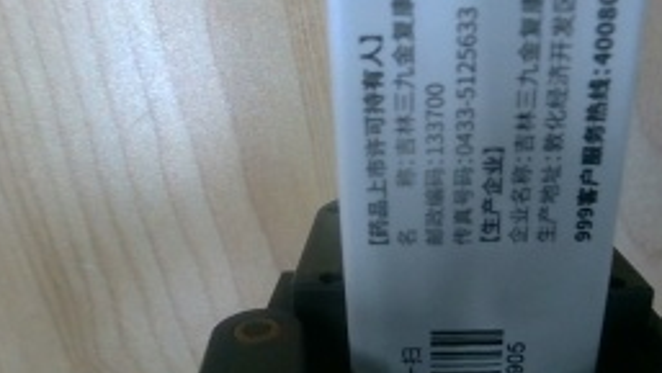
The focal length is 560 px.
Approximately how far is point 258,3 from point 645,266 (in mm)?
129

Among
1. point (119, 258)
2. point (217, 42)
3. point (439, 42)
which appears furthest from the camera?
point (119, 258)

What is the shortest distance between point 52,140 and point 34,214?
2.3 centimetres

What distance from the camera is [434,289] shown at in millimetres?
67

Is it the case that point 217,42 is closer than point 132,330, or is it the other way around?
point 217,42

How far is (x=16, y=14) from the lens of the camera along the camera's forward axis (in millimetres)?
143

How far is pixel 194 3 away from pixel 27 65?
0.147 feet

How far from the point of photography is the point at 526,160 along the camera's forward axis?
0.197 ft

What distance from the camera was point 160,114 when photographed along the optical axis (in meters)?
0.149

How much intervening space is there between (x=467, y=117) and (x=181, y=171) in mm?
109

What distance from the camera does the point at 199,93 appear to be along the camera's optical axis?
5.77 inches

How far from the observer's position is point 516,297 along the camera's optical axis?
0.217 feet

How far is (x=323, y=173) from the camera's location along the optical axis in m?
0.152

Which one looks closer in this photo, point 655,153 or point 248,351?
point 248,351

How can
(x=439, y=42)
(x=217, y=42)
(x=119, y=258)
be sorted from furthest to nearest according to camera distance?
(x=119, y=258) → (x=217, y=42) → (x=439, y=42)

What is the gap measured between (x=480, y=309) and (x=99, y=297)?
134 mm

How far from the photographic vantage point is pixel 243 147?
15.1 centimetres

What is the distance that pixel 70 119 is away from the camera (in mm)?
151

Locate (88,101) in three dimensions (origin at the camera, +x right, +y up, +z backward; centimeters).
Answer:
(-6.0, 2.1, -14.9)

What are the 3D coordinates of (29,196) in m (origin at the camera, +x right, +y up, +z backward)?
(-0.080, -0.003, -0.159)

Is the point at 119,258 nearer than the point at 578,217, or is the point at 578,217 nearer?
the point at 578,217

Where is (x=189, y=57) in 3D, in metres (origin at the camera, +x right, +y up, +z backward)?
(-0.034, 0.031, -0.143)

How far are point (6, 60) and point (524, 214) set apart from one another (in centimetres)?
13.5
